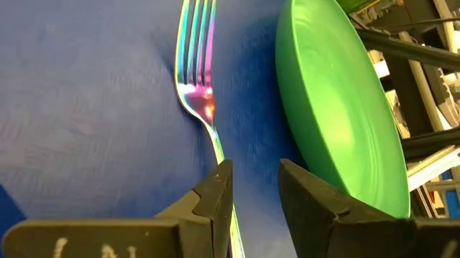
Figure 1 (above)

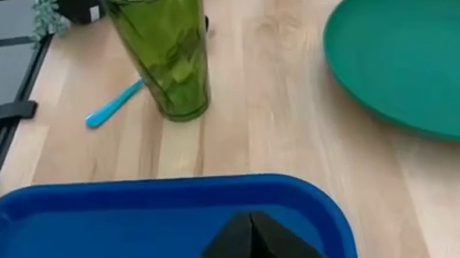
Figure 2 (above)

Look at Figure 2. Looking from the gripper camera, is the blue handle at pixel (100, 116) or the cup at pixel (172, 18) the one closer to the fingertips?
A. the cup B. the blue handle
A
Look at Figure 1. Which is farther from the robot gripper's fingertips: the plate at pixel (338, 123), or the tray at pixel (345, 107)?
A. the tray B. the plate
A
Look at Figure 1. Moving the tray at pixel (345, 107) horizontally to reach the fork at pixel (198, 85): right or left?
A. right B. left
B
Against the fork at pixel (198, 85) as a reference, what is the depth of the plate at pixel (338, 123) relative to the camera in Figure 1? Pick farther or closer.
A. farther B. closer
A
